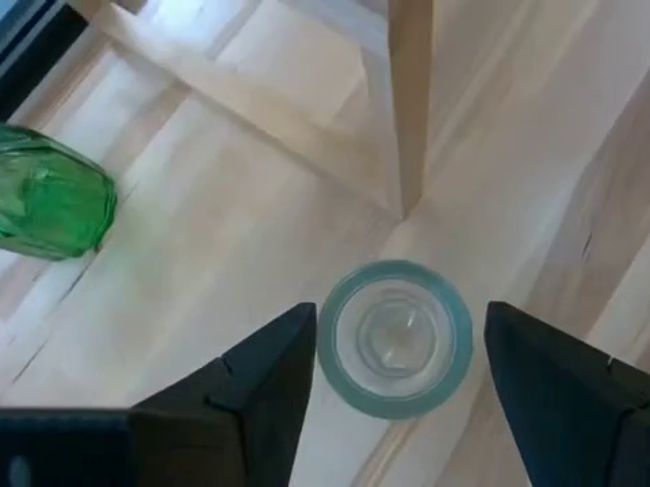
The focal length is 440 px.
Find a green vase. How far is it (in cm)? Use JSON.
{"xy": [26, 195], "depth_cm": 21.9}
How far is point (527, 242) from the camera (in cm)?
22.9
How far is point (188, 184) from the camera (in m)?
0.256
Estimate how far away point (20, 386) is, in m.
0.241
